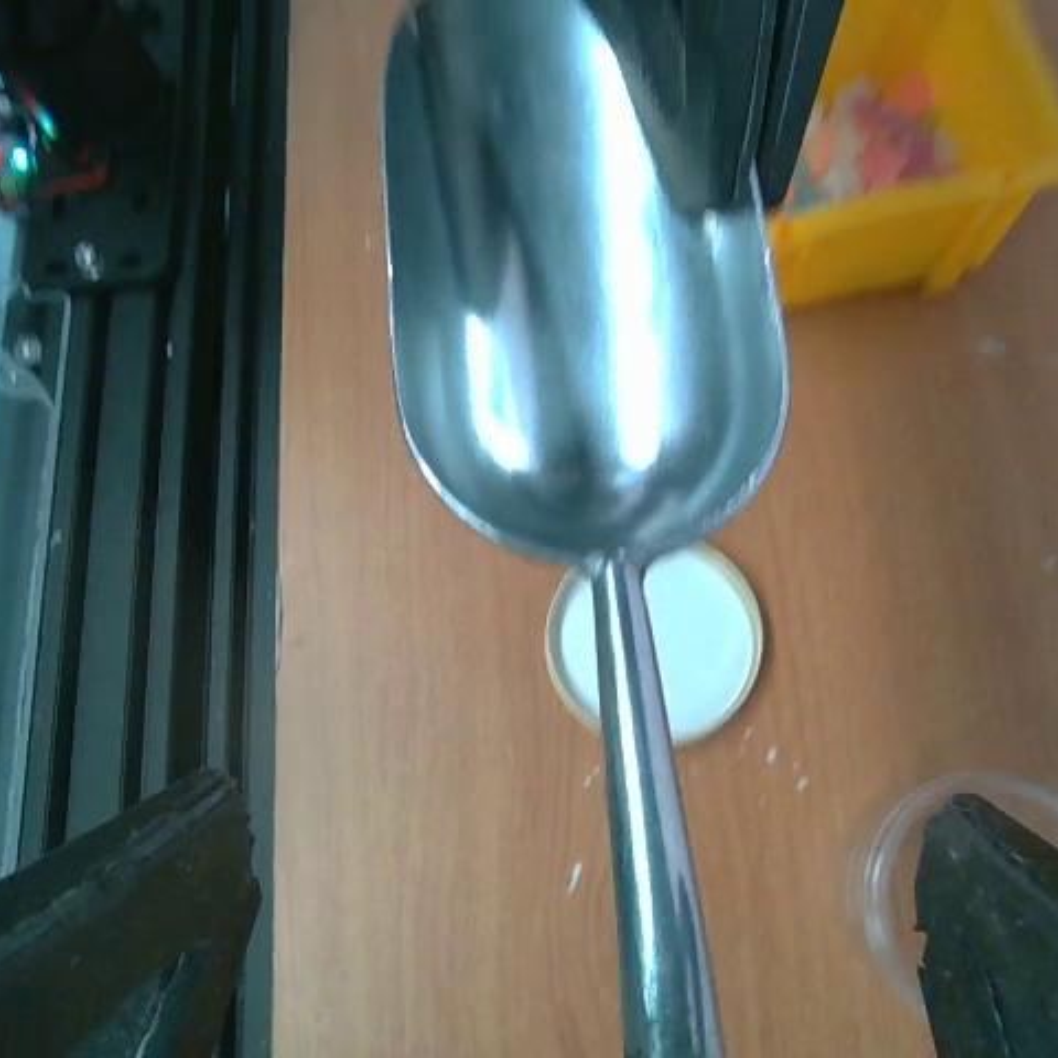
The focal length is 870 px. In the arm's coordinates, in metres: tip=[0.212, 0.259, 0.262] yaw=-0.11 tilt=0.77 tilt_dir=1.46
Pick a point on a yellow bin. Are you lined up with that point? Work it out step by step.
Yellow bin: at (913, 221)
Going straight down, the gripper lands at: (592, 832)
Error right in the image ≈ 0.122 m
Error up in the image ≈ 0.220 m
Image right, in the arm's axes = (cos(yaw), sin(yaw)) = (cos(-0.11), sin(-0.11)) = (0.994, -0.110)
Image up, in the arm's axes = (-sin(yaw), cos(yaw)) = (0.110, 0.994)
Move = error right · image right + error up · image up = 0.122 · (0.994, -0.110) + 0.220 · (0.110, 0.994) = (0.145, 0.205) m
New position = tip + move = (0.212, 0.259) + (0.145, 0.205) = (0.357, 0.464) m
Distance to move = √(0.145² + 0.205²) = 0.251 m
Lined up (within 0.02 m)? 0.251 ≥ 0.02, so no
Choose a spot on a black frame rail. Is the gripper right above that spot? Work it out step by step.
Black frame rail: at (210, 331)
Going straight down, the gripper lands at: (592, 832)
Error right in the image ≈ -0.183 m
Error up in the image ≈ 0.215 m
Image right, in the arm's axes = (cos(yaw), sin(yaw)) = (cos(-0.11), sin(-0.11)) = (0.994, -0.110)
Image up, in the arm's axes = (-sin(yaw), cos(yaw)) = (0.110, 0.994)
Move = error right · image right + error up · image up = -0.183 · (0.994, -0.110) + 0.215 · (0.110, 0.994) = (-0.158, 0.234) m
New position = tip + move = (0.212, 0.259) + (-0.158, 0.234) = (0.054, 0.493) m
Distance to move = √((-0.158)² + 0.234²) = 0.282 m
Lined up (within 0.02 m)? 0.282 ≥ 0.02, so no
